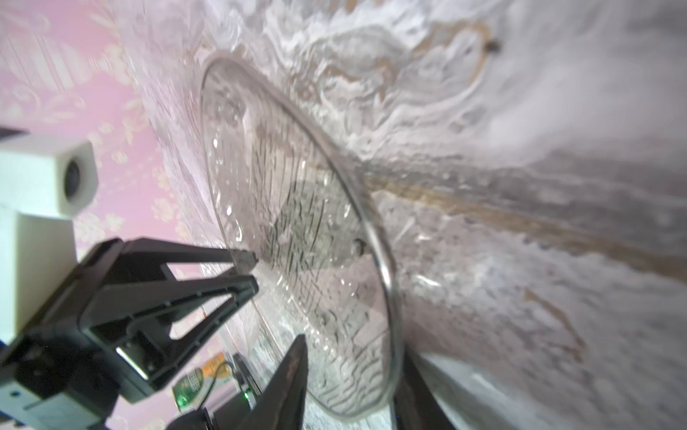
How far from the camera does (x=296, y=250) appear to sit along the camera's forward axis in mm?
133

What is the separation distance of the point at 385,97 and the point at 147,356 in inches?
7.17

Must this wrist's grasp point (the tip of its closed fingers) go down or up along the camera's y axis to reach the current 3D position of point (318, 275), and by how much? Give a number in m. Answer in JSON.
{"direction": "up", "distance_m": 0.021}

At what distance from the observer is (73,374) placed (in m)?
0.118

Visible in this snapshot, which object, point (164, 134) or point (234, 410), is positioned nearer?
point (164, 134)

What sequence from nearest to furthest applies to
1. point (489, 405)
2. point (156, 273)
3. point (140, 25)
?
point (489, 405) < point (156, 273) < point (140, 25)

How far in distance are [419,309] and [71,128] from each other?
66.1 centimetres

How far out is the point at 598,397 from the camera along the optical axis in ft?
0.163

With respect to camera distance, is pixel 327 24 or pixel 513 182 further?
pixel 327 24

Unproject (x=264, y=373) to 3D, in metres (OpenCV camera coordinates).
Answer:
(-0.107, 0.205, 0.325)

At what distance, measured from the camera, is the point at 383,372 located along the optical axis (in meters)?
0.097

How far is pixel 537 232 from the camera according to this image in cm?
4.9

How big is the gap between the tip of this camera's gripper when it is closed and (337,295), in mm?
22

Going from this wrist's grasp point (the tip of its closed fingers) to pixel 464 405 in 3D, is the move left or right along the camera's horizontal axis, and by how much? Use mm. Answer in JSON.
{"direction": "right", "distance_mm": 38}

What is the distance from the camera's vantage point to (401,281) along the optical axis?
0.270 feet

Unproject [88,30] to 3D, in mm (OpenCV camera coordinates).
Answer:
(-467, -307, 439)

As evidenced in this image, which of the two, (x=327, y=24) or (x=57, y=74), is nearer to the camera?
(x=327, y=24)

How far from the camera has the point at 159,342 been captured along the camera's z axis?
0.144 meters

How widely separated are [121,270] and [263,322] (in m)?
0.126

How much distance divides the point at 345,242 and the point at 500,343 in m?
0.056

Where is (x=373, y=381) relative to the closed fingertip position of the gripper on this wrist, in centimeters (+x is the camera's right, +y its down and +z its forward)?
(1.2, 1.9, 1.0)

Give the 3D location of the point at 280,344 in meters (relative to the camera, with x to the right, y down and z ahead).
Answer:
(-0.056, 0.110, 0.213)

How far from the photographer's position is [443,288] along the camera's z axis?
7.0 cm

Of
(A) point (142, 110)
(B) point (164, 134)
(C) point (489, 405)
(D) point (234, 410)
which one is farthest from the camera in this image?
(A) point (142, 110)

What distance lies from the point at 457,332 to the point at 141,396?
7.35 inches

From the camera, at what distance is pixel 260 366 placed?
327 millimetres

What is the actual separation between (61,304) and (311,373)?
0.141 meters
